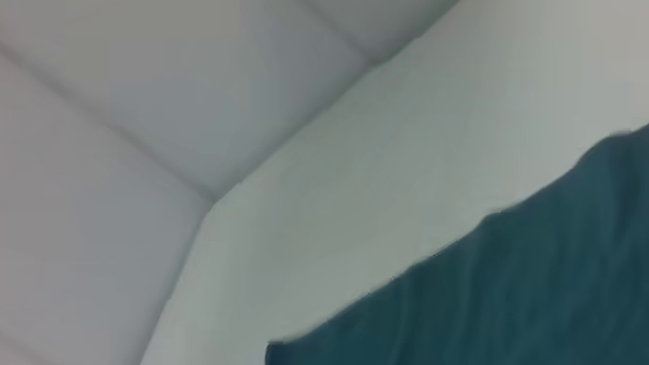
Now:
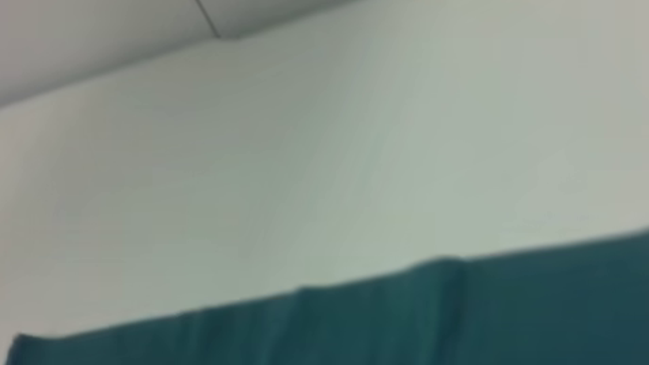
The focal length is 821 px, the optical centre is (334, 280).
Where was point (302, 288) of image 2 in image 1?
[487, 217]
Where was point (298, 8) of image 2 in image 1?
[441, 3]
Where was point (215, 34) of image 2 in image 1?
[373, 61]
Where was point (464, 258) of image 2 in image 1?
[630, 132]
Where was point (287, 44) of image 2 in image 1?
[439, 36]
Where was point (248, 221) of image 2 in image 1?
[432, 188]
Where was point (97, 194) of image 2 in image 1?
[309, 221]
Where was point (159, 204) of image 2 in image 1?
[358, 207]
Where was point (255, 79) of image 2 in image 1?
[417, 77]
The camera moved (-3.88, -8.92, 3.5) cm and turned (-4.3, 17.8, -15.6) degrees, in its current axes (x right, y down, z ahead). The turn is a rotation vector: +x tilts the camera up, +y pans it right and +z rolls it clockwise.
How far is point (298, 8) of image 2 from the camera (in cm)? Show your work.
Same point in image 1: (441, 3)
Lens distortion: small
Corrected for the turn = (441, 3) rotated by (4.3, -17.8, 15.6) degrees = (268, -60)
Disparity in y = -60 − 8 = -68 px
Pixels from centre = -60 − 280 = -340 px
Depth = (focal length × move down − pixels from centre × move ahead) ÷ disparity = (821 × (-8.92) − (-340) × 3.5) ÷ (-68) = (-7323.32 − (-1190)) ÷ (-68) = -6133.32 ÷ (-68) = 90.2 cm
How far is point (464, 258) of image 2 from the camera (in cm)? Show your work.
Same point in image 1: (630, 132)
Lens distortion: small
Corrected for the turn = (630, 132) rotated by (4.3, -17.8, 15.6) degrees = (403, 127)
Disparity in y = 127 − 258 = -131 px
Pixels from centre = 127 − 280 = -153 px
Depth = (focal length × move down − pixels from centre × move ahead) ÷ disparity = (821 × (-8.92) − (-153) × 3.5) ÷ (-131) = (-7323.32 − (-535.5)) ÷ (-131) = -6787.82 ÷ (-131) = 51.8 cm
